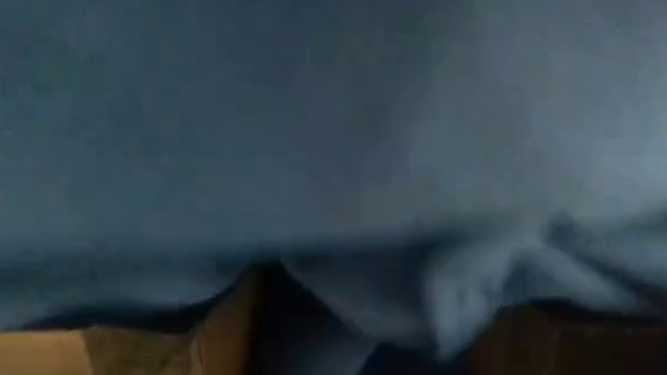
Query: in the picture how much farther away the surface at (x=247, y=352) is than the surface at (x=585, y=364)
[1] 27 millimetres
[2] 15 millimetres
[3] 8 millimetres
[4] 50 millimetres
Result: [1] 27 millimetres
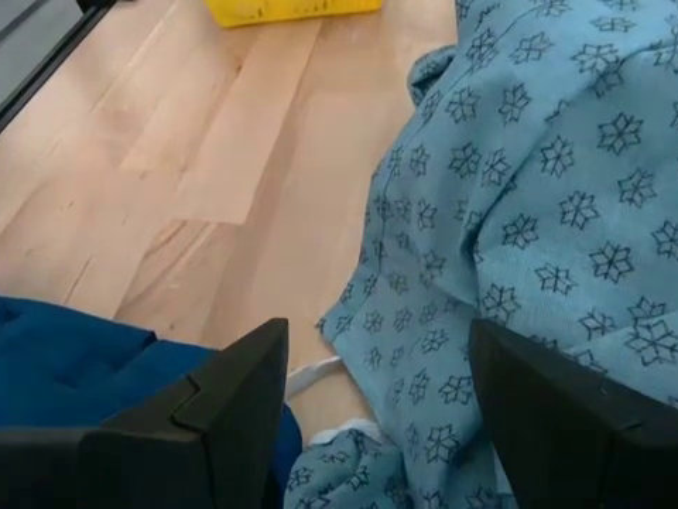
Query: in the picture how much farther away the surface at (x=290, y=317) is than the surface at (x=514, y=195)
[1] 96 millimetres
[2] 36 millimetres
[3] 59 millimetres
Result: [1] 96 millimetres
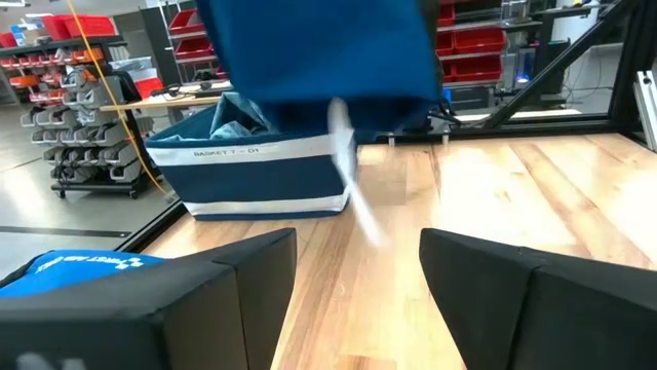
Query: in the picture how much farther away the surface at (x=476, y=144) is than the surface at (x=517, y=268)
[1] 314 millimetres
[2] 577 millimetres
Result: [2] 577 millimetres
